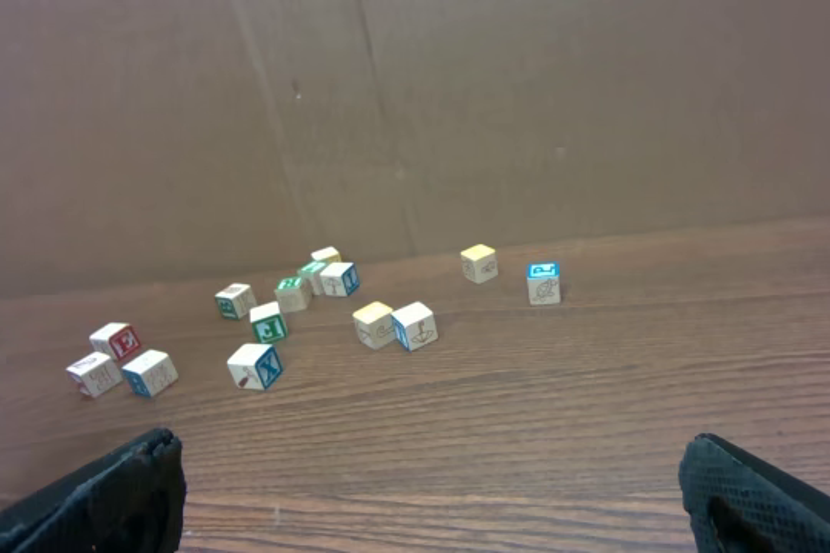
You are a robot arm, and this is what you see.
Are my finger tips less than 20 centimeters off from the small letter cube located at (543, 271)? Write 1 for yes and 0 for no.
0
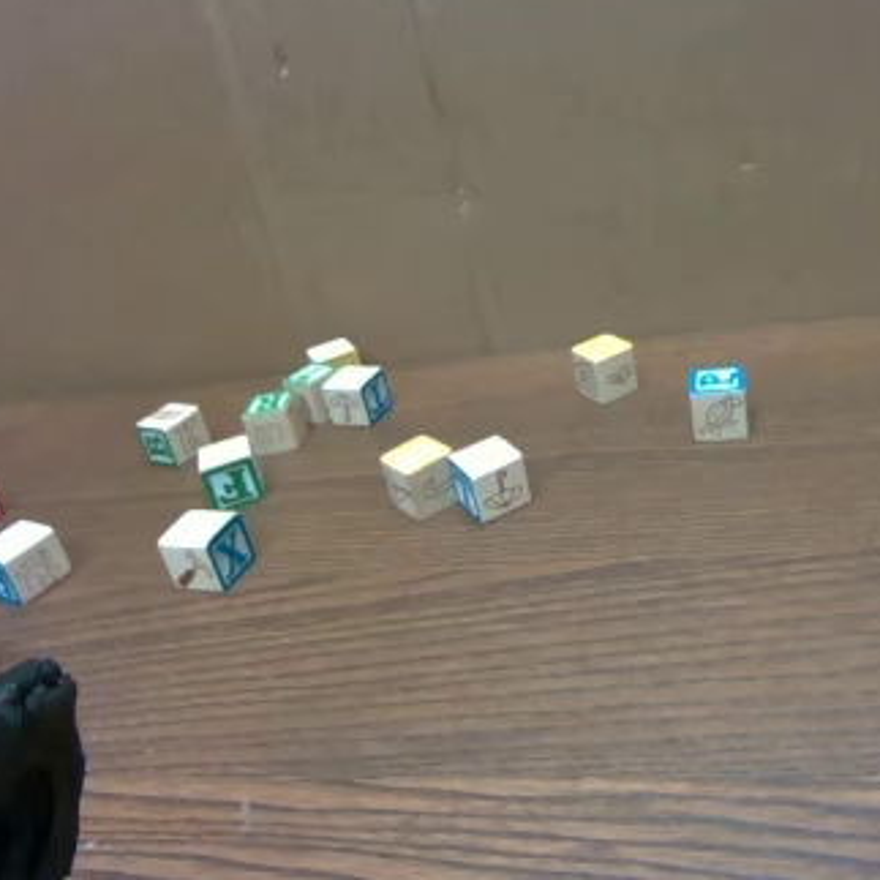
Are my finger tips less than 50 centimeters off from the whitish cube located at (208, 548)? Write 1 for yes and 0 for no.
1
